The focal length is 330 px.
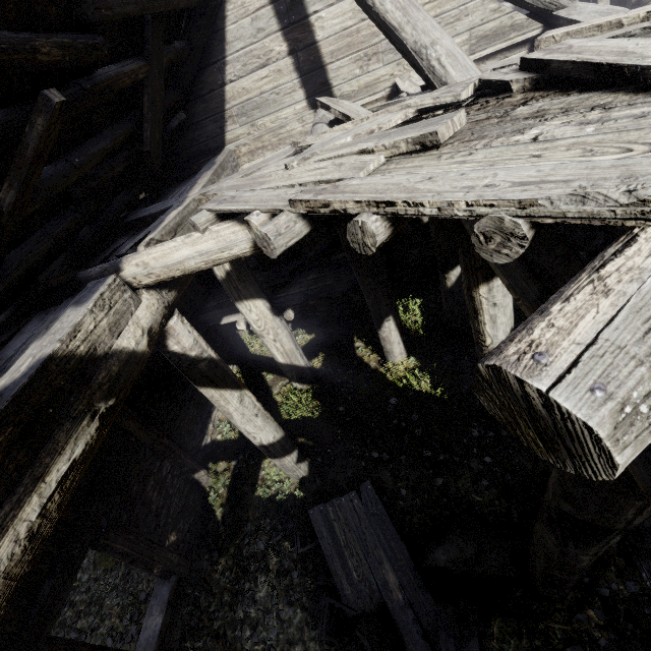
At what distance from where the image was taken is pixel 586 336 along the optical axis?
88cm

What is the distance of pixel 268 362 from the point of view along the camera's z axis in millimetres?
10086

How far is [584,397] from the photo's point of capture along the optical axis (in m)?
0.81

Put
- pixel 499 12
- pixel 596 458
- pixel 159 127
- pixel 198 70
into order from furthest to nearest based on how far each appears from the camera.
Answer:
pixel 198 70, pixel 499 12, pixel 159 127, pixel 596 458

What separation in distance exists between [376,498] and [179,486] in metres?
4.27

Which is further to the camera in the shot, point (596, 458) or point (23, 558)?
point (23, 558)

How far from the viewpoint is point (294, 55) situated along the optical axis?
5.90 metres

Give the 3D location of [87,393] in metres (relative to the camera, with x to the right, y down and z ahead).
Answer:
(-2.08, 0.59, 2.85)

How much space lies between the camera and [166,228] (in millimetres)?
4371

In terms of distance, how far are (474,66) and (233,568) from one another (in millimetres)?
9678

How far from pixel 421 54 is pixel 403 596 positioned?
7.90 m

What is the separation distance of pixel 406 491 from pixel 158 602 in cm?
525

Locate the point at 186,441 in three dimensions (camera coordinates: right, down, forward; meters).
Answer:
(-3.22, 2.70, 7.55)

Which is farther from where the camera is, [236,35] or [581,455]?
[236,35]

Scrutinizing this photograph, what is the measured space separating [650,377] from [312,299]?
656 centimetres

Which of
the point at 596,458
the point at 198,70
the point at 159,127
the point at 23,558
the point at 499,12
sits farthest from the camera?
the point at 198,70

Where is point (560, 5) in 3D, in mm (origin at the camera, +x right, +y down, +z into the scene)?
(3761, -5110, 5199)

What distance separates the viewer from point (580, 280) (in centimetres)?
105

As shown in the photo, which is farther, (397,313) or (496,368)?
(397,313)

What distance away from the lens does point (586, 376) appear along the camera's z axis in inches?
32.5

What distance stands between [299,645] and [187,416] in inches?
195

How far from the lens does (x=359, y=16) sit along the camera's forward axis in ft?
18.1

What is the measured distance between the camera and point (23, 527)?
86.1 inches
